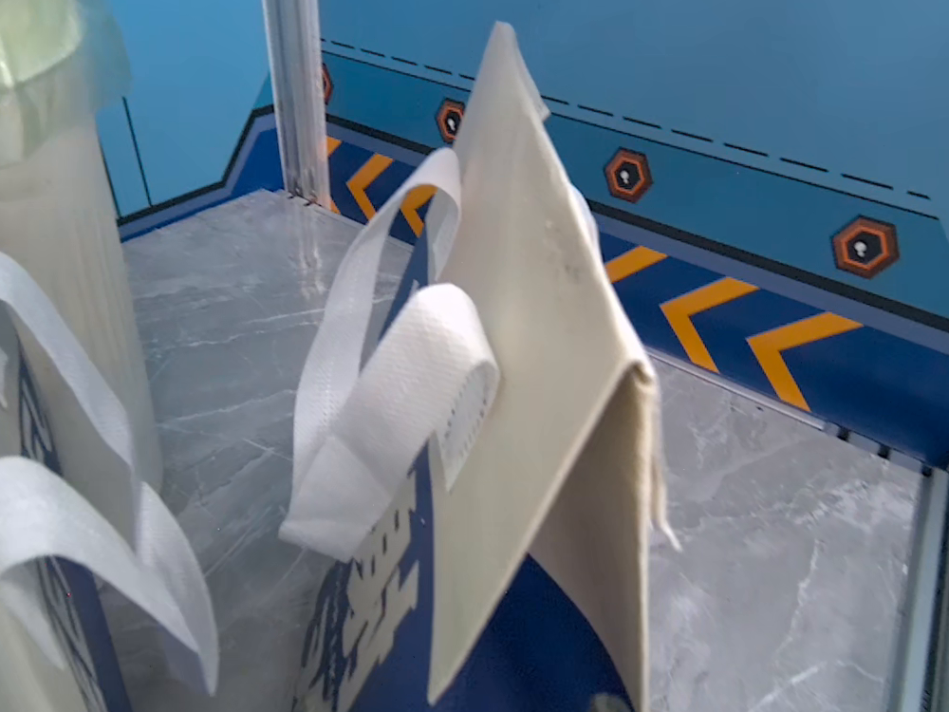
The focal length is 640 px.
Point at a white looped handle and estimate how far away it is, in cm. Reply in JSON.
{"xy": [372, 408], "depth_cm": 16.1}
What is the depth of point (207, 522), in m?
0.390
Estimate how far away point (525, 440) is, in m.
0.106
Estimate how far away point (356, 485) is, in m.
0.181
